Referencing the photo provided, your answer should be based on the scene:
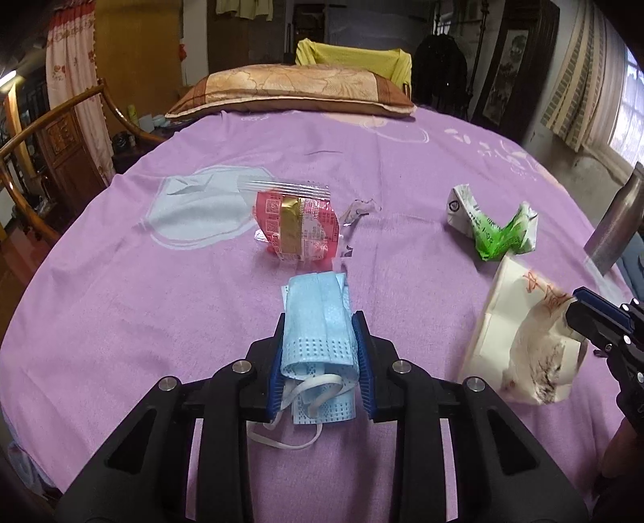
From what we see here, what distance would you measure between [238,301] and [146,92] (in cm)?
224.1

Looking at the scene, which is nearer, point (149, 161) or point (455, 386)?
point (455, 386)

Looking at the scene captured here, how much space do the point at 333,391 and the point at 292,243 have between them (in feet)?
0.321

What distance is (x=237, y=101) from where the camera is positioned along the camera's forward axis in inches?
17.38

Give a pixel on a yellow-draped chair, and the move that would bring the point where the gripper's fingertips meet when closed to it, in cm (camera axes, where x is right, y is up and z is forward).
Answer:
(354,56), offset (15.5, 100.6, 77.4)

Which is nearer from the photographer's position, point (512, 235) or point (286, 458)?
point (286, 458)

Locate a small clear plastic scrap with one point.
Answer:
(358,209)

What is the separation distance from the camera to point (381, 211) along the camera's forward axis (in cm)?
24.3

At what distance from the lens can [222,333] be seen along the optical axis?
14.6 cm

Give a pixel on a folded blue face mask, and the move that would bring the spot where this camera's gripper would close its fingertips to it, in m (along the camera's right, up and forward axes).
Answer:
(318, 342), offset (-0.001, 0.003, -0.040)

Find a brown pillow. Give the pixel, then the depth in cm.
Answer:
(290, 91), 45.6 cm

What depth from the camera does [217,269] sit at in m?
0.180

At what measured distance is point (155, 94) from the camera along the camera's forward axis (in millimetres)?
1402

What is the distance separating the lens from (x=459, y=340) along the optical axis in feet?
0.496

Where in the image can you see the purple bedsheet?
(161, 302)

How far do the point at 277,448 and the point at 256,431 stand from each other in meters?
0.015

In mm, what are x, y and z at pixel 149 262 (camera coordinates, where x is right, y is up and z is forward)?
(-151, -4, 178)

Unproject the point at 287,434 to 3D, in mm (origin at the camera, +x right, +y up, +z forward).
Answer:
(-19, -96, 108)

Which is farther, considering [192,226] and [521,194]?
[521,194]

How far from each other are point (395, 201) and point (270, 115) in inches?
14.36

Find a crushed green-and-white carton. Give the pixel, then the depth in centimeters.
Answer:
[495, 229], 19.1 centimeters

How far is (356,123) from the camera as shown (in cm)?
45.0

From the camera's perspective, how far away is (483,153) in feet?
1.434
